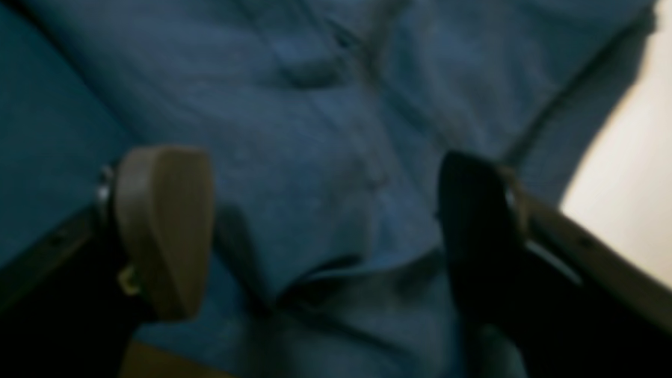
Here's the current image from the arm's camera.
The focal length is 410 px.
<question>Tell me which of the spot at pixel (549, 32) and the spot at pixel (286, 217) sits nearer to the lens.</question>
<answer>The spot at pixel (286, 217)</answer>
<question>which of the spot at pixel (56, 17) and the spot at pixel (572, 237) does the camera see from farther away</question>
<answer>The spot at pixel (56, 17)</answer>
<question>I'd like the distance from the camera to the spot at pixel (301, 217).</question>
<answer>~128 millimeters</answer>
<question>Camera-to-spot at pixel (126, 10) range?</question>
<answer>~130 millimeters</answer>
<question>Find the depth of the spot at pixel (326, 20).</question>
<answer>~142 millimeters</answer>
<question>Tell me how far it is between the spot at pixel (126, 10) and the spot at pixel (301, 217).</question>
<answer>~85 millimeters</answer>
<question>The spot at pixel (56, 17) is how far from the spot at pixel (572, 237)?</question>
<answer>~147 millimeters</answer>
